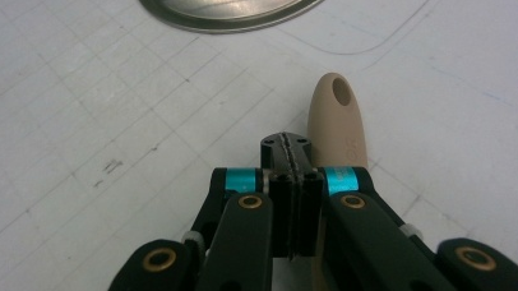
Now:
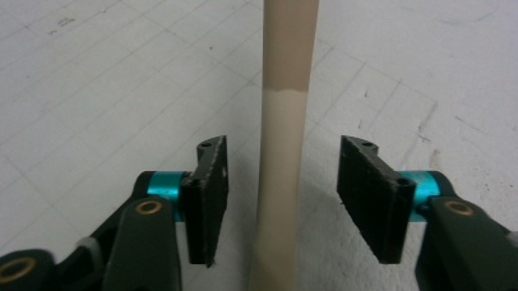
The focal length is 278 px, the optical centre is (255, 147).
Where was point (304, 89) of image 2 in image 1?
moved
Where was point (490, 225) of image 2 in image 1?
on the gripper
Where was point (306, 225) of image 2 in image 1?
out of view
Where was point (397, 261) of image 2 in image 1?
on the gripper
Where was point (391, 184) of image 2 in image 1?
on the gripper
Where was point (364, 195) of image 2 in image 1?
on the gripper
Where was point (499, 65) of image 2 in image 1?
out of view
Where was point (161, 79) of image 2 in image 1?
hidden
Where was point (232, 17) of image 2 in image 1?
hidden
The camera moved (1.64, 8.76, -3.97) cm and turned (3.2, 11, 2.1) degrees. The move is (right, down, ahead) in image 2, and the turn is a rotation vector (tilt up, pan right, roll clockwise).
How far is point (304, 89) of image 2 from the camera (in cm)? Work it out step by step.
In image 1: it moved, so can't triangulate
Depth by eye ≈ 8.4 cm
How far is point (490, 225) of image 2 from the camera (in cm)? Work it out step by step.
In image 1: it moves with the camera, so can't triangulate
Depth by eye ≈ 5.9 cm
